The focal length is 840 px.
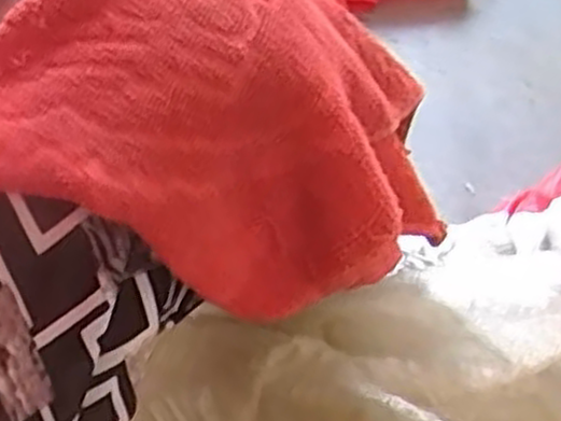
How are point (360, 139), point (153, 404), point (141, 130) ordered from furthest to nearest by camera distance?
point (153, 404) > point (360, 139) > point (141, 130)

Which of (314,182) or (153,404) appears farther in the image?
(153,404)

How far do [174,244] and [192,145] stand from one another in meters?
0.039

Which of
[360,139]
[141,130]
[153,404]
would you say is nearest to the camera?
[141,130]

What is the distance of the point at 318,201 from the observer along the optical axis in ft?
1.147

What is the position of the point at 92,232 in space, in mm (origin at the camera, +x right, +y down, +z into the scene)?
(-75, 9, 326)

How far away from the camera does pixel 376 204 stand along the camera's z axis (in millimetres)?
355

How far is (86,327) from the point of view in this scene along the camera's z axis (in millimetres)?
323

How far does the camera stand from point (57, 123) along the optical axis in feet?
1.039

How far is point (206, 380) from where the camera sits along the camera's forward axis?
1.576ft

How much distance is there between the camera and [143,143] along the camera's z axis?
31.1 cm

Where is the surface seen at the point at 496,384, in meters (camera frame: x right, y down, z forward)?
(0.121, 0.100, 0.512)

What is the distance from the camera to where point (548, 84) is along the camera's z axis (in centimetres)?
96.7

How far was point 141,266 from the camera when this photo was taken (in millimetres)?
339

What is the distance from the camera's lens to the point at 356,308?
523 millimetres

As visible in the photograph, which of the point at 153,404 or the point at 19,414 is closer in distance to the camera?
the point at 19,414

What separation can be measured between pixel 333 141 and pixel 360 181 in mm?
23

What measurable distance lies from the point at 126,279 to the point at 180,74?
8.6 centimetres

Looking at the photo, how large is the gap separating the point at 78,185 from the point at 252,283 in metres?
0.105

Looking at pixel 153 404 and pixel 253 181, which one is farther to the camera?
pixel 153 404

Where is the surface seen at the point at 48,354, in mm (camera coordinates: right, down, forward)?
(-92, 58, 325)

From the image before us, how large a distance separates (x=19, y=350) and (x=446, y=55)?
2.480ft
